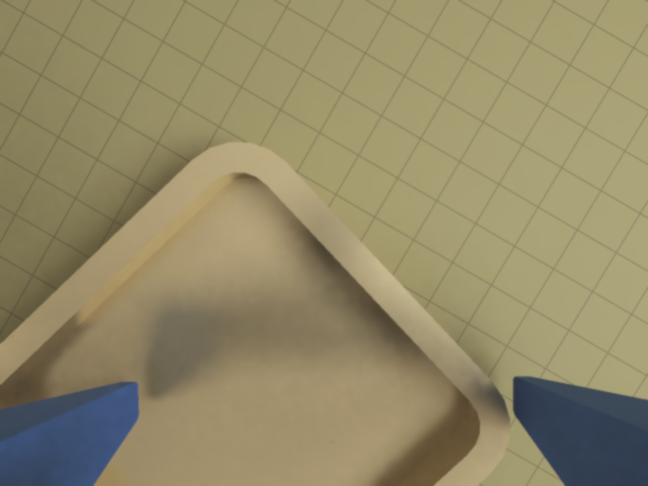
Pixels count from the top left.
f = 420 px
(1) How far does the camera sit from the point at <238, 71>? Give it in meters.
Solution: Maybe 0.118 m.
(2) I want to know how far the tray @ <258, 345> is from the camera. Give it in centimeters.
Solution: About 11.7 cm from the camera.
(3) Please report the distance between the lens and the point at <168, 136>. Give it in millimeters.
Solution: It's about 119 mm away.
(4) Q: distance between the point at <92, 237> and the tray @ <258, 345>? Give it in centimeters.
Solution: ~5.7 cm
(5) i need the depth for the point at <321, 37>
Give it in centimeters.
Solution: I'd say 11.7 cm.
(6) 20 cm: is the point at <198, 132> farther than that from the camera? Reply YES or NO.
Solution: NO
